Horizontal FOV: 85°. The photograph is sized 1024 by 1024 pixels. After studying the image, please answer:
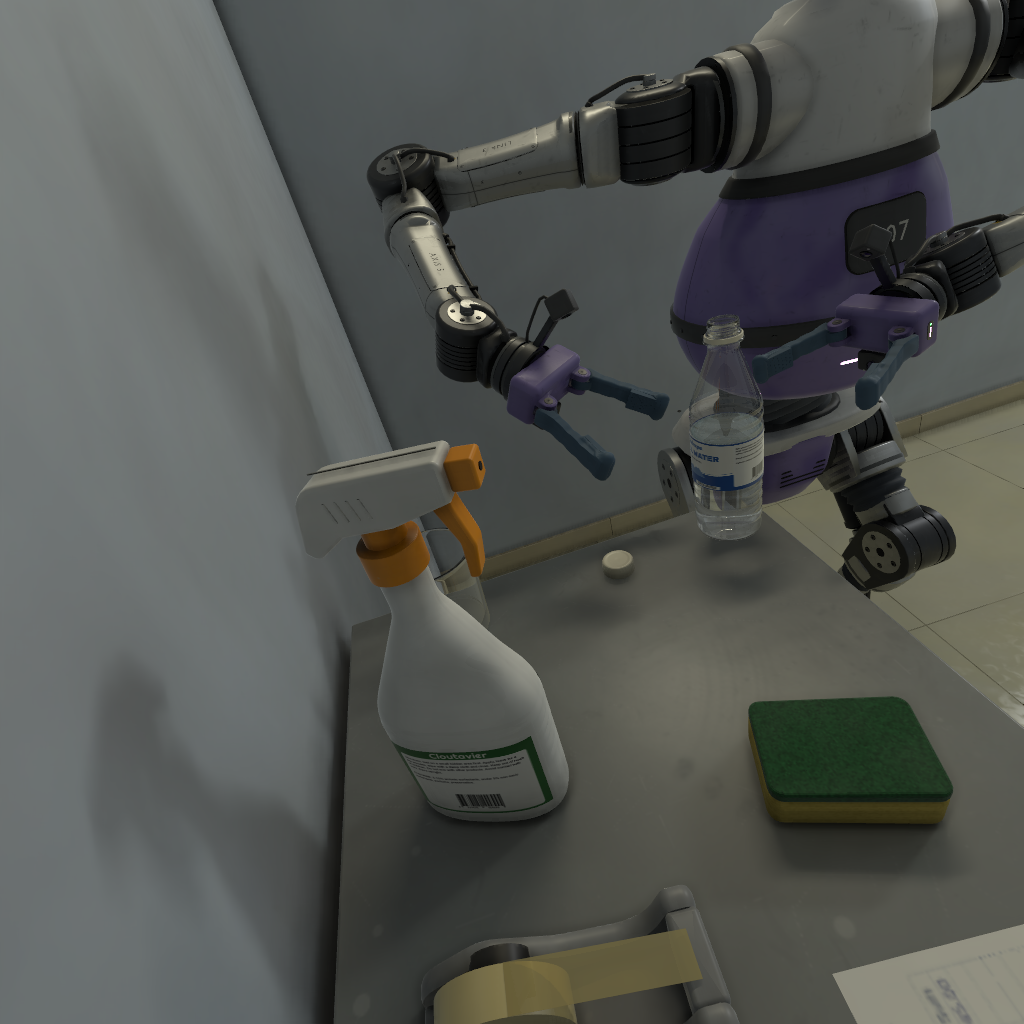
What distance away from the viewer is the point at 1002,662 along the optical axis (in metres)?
1.214

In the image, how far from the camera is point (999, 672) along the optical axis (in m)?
1.197

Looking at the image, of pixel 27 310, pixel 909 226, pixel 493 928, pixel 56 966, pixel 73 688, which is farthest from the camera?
pixel 909 226

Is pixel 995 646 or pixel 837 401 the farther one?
pixel 995 646

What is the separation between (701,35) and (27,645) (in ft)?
5.437

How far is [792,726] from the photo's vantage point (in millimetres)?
349

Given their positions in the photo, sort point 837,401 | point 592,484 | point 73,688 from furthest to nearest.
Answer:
point 592,484, point 837,401, point 73,688

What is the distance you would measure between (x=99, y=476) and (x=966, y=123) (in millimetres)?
2123

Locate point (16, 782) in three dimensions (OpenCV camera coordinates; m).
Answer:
(-0.170, 0.093, 0.189)

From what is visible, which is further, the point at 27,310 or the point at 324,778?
the point at 324,778

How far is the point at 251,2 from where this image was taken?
1071 millimetres

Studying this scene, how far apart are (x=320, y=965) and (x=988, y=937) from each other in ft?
1.201

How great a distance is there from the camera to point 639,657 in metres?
0.461

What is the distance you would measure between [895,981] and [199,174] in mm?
882

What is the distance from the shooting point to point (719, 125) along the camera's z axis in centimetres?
69.9

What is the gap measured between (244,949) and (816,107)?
959mm

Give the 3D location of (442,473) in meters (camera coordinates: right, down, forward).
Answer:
(-0.030, -0.017, 0.239)

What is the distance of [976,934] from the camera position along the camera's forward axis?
0.274 m

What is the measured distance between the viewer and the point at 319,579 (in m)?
0.576

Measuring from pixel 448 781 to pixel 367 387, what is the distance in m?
1.291

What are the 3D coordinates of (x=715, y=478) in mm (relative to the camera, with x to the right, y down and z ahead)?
(189, -31, 513)

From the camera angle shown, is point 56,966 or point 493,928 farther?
point 493,928

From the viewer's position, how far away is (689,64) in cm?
127.6
